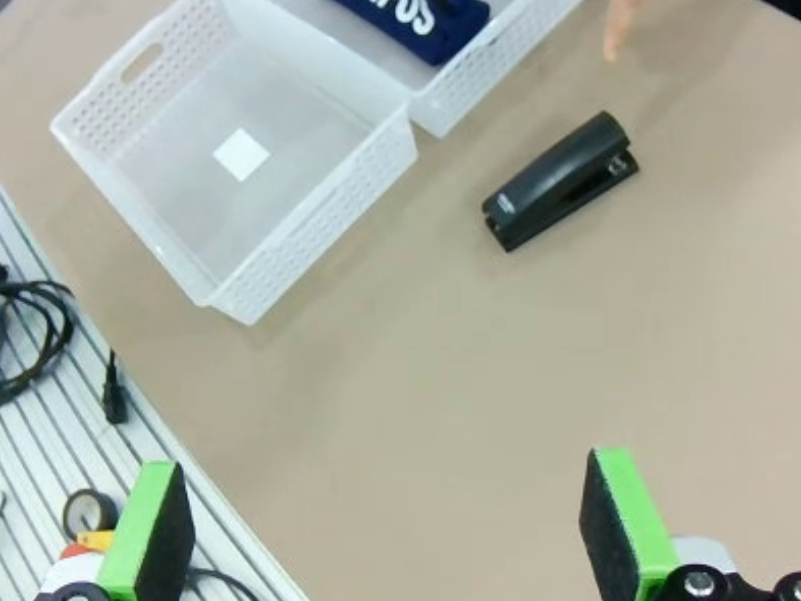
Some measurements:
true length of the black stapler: 11.4 cm
